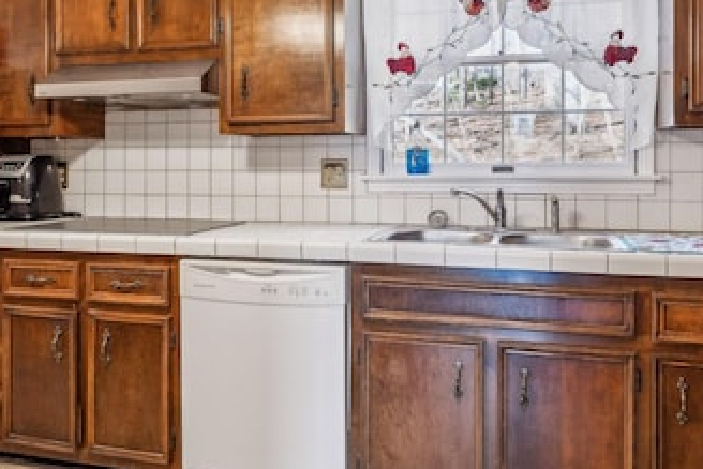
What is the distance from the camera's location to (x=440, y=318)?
2.09 metres

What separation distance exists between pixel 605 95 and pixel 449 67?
61 centimetres

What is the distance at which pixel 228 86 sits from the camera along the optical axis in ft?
8.44

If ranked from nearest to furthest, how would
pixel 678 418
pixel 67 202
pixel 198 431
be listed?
pixel 678 418 < pixel 198 431 < pixel 67 202

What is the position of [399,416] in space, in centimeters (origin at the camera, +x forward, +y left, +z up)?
(217, -16, -58)

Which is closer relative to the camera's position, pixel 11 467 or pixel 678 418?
pixel 678 418

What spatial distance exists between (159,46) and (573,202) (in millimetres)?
1771

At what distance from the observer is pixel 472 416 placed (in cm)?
209

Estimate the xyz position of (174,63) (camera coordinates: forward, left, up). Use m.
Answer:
(2.63, 0.72, 0.70)

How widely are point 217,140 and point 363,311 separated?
121 centimetres

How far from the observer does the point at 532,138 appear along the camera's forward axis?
2.57 meters

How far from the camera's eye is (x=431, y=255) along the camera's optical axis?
2.04 meters

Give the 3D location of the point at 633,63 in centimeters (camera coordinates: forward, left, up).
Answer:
(238, -105, 64)

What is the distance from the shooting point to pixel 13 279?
2.55 m

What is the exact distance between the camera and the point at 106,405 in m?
2.49

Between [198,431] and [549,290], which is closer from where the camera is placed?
[549,290]

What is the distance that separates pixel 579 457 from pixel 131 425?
5.06 ft

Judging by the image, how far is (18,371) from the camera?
8.50 ft

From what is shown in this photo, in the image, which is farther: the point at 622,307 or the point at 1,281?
the point at 1,281

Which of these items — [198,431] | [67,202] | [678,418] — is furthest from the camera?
[67,202]

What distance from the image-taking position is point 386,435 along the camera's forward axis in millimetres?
2187

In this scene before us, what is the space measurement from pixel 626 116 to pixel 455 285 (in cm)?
101

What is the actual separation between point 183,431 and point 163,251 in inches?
25.2
